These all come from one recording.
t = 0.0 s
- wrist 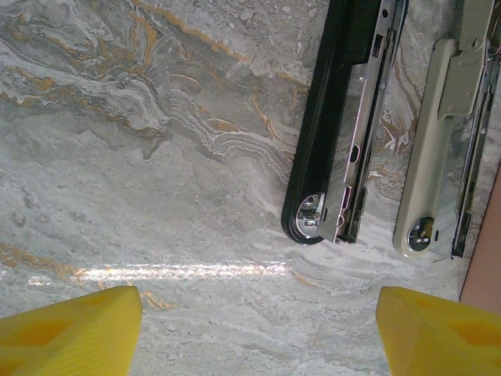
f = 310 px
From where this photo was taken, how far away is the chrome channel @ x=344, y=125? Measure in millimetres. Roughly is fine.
From the look of it, the chrome channel @ x=344, y=125 is 162 mm from the camera.

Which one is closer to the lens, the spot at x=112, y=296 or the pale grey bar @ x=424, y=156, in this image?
Of the pale grey bar @ x=424, y=156 and the spot at x=112, y=296, the one nearer the lens is the spot at x=112, y=296.

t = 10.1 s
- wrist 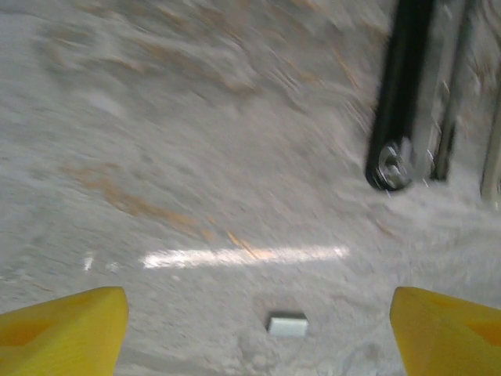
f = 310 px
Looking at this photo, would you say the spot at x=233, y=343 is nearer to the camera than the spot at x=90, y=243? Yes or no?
no

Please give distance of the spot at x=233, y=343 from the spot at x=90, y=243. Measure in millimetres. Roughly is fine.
Going straight from the spot at x=233, y=343 to the spot at x=90, y=243 covers 112 mm.

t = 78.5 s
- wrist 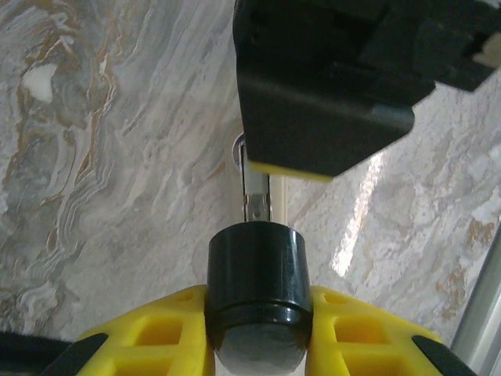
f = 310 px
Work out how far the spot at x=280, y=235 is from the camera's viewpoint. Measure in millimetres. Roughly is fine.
In this image, the depth of the spot at x=280, y=235 is roughly 84 mm.

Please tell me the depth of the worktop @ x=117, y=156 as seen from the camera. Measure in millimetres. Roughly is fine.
The distance between the lens and the worktop @ x=117, y=156 is 182 mm.

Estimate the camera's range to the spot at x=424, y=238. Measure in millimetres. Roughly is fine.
The photo places the spot at x=424, y=238 at a depth of 196 mm.

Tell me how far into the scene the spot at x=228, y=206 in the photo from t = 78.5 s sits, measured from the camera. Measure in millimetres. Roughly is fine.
The spot at x=228, y=206 in the photo from t = 78.5 s appears at a camera distance of 189 mm.

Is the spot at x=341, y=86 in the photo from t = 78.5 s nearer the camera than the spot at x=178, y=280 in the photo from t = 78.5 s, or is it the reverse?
When the spot at x=341, y=86 in the photo from t = 78.5 s and the spot at x=178, y=280 in the photo from t = 78.5 s are compared by distance to the camera, the closer is the spot at x=341, y=86 in the photo from t = 78.5 s.

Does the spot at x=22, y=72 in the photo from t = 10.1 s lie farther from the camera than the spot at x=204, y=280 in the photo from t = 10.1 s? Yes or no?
no

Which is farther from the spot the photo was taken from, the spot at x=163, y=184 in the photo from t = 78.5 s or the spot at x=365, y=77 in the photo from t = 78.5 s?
Given the spot at x=163, y=184 in the photo from t = 78.5 s and the spot at x=365, y=77 in the photo from t = 78.5 s, the farther one from the lens is the spot at x=163, y=184 in the photo from t = 78.5 s.

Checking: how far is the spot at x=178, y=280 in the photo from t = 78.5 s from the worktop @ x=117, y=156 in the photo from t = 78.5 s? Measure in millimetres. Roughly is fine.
The real-world distance between the spot at x=178, y=280 in the photo from t = 78.5 s and the worktop @ x=117, y=156 in the photo from t = 78.5 s is approximately 86 mm.

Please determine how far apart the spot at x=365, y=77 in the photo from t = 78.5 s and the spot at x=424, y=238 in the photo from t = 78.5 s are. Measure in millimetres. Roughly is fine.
Measured in 3D, the distance from the spot at x=365, y=77 in the photo from t = 78.5 s to the spot at x=424, y=238 in the photo from t = 78.5 s is 146 mm.

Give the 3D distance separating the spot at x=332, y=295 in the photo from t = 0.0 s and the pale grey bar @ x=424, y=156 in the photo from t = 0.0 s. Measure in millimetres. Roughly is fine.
A string stretched from the spot at x=332, y=295 in the photo from t = 0.0 s to the pale grey bar @ x=424, y=156 in the photo from t = 0.0 s would measure 117 mm.

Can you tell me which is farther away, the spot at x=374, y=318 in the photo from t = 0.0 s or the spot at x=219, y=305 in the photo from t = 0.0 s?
Of the spot at x=374, y=318 in the photo from t = 0.0 s and the spot at x=219, y=305 in the photo from t = 0.0 s, the one farther from the camera is the spot at x=374, y=318 in the photo from t = 0.0 s.

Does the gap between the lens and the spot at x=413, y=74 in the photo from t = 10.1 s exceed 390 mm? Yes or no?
no

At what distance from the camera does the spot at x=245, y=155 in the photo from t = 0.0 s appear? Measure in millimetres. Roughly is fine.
The distance between the lens and the spot at x=245, y=155 in the photo from t = 0.0 s is 171 mm.

